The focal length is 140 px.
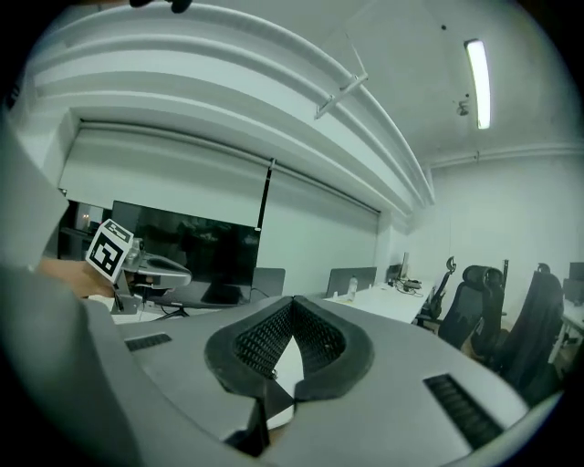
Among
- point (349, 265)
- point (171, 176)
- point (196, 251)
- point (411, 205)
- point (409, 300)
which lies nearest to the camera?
point (196, 251)

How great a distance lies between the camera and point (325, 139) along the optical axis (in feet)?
3.231

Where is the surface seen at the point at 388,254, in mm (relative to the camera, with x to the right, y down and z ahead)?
(1364, 344, 1730)

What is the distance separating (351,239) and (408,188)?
101.3 cm

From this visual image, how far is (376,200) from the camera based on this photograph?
1556 mm

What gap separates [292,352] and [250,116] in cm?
136.6

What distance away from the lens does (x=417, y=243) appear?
2.011m

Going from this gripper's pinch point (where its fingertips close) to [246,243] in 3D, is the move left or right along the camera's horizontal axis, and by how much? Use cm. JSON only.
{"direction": "left", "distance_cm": 18.6}

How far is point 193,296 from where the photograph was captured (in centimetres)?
45.1

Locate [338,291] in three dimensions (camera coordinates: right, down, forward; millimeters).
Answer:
(379, 515, 1069)

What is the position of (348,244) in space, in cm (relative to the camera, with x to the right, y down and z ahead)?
(65.2, 17.6, 155.7)

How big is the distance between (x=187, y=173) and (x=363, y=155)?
5.135 feet

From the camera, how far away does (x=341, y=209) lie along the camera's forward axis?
4.942 feet

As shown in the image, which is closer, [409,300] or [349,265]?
[409,300]

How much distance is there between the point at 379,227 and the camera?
74.98 inches

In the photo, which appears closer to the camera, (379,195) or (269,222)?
(269,222)

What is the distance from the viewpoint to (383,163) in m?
1.476

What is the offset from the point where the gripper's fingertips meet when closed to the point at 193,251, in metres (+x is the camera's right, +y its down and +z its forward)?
(-0.369, 0.028, 0.351)

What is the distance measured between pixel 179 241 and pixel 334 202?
4.544 ft

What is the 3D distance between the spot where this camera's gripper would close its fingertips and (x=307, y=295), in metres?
1.290

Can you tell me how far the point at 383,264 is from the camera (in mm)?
1751

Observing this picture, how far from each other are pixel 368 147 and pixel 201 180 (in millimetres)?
1652

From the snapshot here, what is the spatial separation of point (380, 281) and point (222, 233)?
6.859 feet

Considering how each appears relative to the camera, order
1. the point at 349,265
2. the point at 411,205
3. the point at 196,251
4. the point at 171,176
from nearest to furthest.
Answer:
the point at 196,251 → the point at 171,176 → the point at 349,265 → the point at 411,205

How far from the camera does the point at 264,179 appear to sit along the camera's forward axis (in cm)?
106.1

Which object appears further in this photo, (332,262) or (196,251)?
(332,262)

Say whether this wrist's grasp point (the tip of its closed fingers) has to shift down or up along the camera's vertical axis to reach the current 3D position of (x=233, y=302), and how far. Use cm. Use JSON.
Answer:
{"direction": "down", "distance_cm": 26.1}
